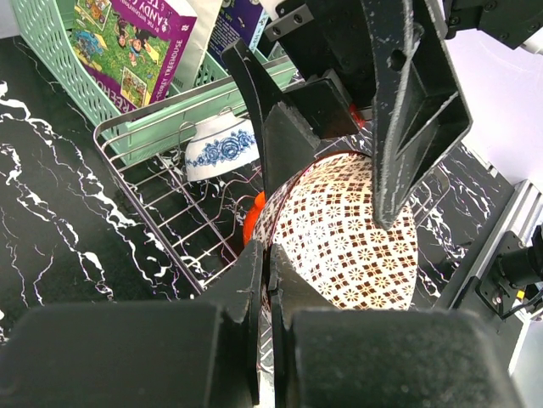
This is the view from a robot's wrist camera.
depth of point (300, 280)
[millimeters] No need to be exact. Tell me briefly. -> 101 millimetres or so.
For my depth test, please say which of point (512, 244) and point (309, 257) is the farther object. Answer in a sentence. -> Point (512, 244) is deeper.
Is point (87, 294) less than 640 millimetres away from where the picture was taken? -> Yes
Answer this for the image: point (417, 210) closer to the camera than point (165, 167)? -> No
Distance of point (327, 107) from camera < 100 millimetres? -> No
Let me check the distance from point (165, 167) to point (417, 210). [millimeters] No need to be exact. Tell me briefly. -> Just about 450 millimetres.
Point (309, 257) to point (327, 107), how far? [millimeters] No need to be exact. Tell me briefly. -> Estimated: 108 millimetres.
